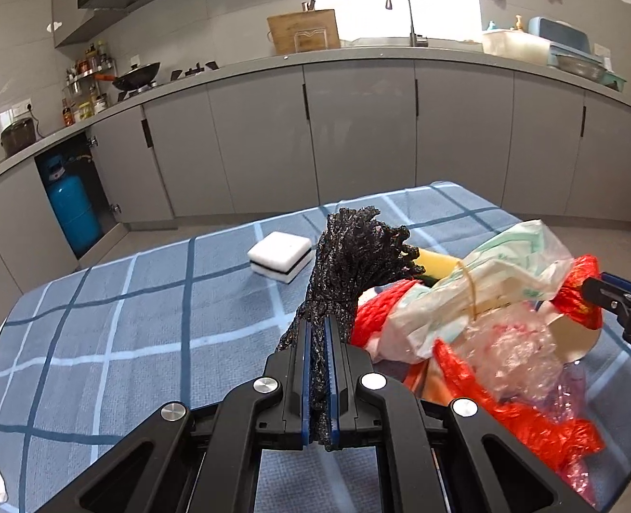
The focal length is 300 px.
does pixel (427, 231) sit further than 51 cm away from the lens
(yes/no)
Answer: No
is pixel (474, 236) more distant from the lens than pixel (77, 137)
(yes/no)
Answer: No
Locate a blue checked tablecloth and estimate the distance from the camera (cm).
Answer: (124, 321), 30.6 cm
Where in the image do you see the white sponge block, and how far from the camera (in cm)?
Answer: (281, 256), 32.4 cm
